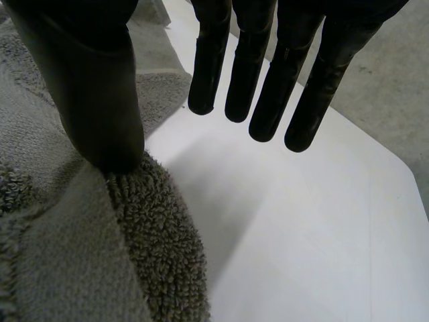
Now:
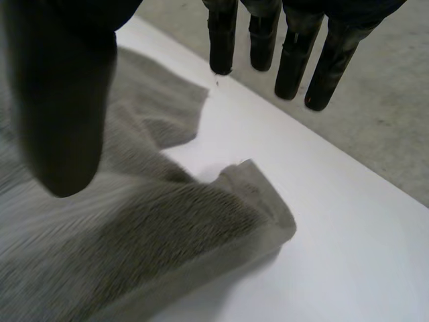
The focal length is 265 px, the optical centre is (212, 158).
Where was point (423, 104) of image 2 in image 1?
[407, 49]
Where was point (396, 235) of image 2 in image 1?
[361, 180]
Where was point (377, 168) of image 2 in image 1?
[355, 118]
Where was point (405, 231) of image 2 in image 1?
[370, 177]
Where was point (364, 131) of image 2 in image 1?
[345, 79]
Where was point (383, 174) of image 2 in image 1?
[360, 124]
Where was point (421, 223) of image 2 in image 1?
[390, 171]
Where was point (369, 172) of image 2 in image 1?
[346, 121]
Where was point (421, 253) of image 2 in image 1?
[382, 196]
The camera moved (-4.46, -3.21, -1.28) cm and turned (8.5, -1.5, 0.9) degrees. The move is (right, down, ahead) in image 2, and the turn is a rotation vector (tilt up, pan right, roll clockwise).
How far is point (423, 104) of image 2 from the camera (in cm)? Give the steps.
In image 1: (407, 49)
Lens distortion: small
Without the rotation = (407, 49) rotated by (-8.5, 1.5, -0.9) degrees = (407, 88)
Disparity in x = 407 - 423 = -16 px
Pixels from centre = 407 - 212 = 195 px
Depth = (focal length · move right - pixels from centre · move ahead) / disparity = (265 · (-4.46) - 195 · (-1.28)) / (-16) = (-1181.9 - (-249.6)) / (-16) = -932.3 / (-16) = 58.3 cm
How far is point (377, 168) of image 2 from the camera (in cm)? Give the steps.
In image 1: (355, 118)
Lens distortion: small
Without the rotation = (355, 118) rotated by (-8.5, 1.5, -0.9) degrees = (362, 155)
Disparity in x = 362 - 377 = -15 px
Pixels from centre = 362 - 212 = 150 px
Depth = (focal length · move right - pixels from centre · move ahead) / disparity = (265 · (-4.46) - 150 · (-1.28)) / (-15) = (-1181.9 - (-192)) / (-15) = -989.9 / (-15) = 66.0 cm
